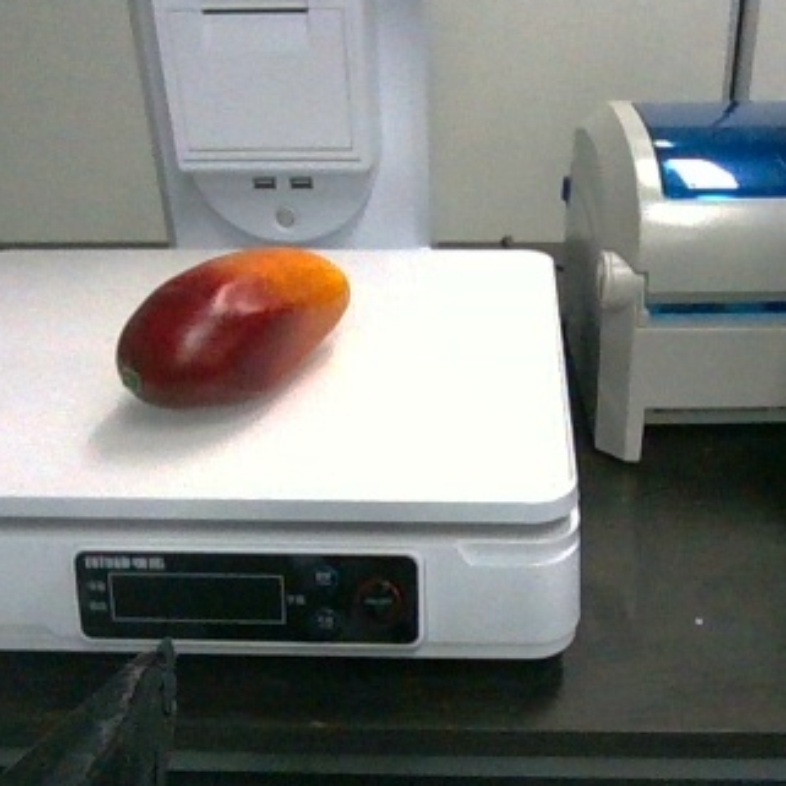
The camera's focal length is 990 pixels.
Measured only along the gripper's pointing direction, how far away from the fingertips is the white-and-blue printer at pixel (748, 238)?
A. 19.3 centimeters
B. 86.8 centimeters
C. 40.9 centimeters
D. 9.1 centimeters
C
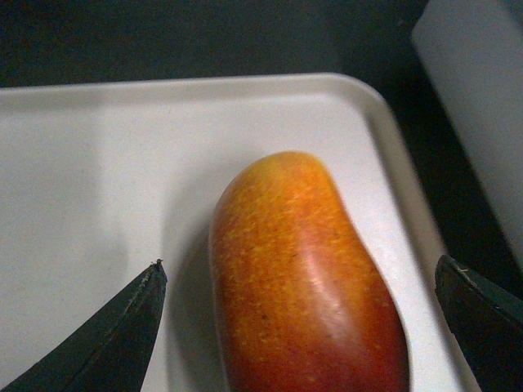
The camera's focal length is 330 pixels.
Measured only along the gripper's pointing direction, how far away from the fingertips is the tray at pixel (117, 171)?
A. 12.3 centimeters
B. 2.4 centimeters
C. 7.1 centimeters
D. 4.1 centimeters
C
